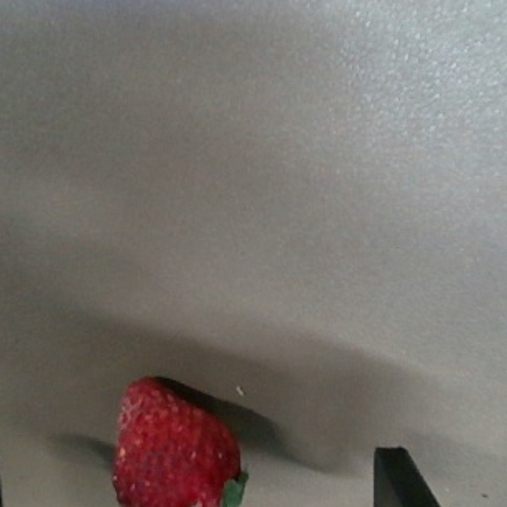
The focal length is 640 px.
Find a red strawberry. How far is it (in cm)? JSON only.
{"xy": [176, 476], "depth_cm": 13.4}
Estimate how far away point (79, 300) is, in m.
0.147
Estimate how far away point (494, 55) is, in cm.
12.7
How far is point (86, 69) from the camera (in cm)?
13.2
